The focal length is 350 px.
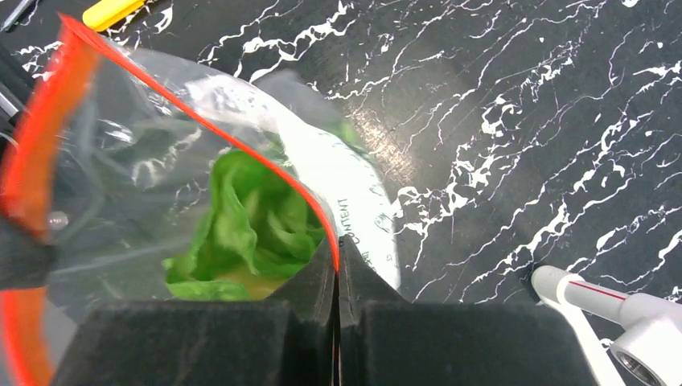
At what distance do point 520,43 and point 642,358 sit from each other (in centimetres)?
29.3

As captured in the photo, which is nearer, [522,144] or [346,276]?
[346,276]

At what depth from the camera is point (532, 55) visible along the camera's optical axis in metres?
0.356

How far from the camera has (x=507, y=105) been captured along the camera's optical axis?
361 millimetres

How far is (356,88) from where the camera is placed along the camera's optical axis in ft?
1.160

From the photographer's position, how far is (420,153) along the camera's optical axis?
0.364m

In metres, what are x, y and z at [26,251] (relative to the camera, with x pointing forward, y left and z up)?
(0.118, 0.108, -0.019)

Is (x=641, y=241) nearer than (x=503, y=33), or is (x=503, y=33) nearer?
(x=503, y=33)

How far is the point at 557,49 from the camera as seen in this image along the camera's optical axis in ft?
1.171

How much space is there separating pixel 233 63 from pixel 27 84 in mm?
206

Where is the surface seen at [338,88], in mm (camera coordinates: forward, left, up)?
(353, 3, 110)

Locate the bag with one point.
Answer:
[144,153]

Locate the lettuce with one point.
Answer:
(249, 217)

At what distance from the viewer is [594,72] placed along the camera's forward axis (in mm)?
361

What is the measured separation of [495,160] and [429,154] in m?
0.071

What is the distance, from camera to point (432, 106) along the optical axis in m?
0.358

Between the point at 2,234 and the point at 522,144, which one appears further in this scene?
the point at 522,144

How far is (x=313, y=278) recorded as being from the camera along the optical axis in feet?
0.311

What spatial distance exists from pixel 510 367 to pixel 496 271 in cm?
39.0
